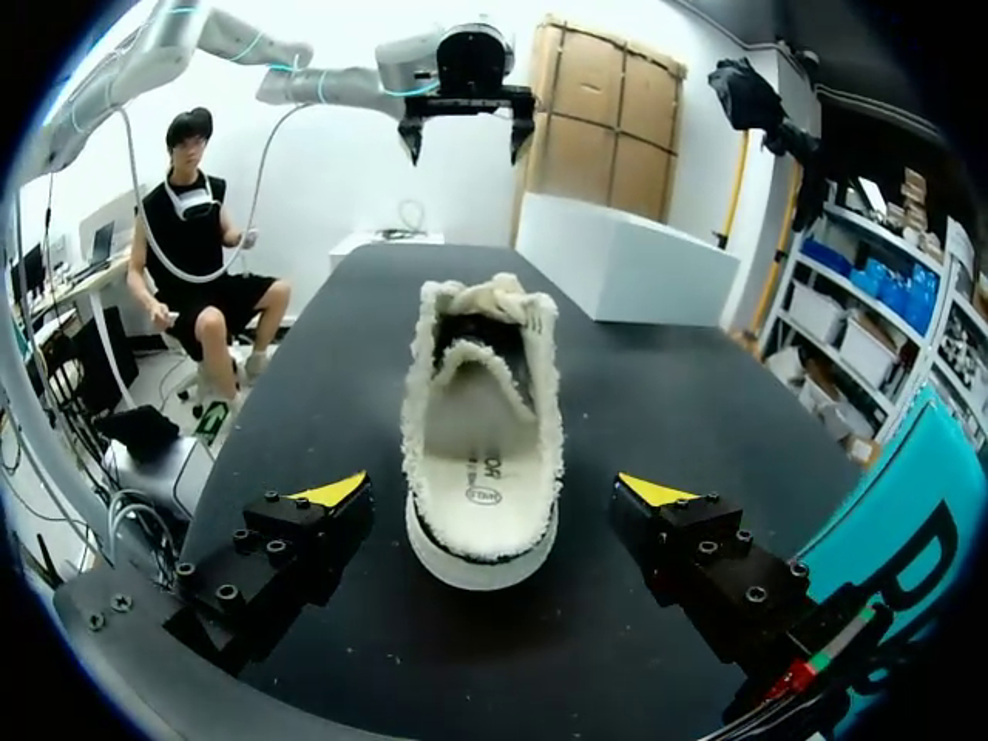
Looking at the sneaker at 482,423, how wide is it? Give it in centimeters. Roughly is fine. -> 7
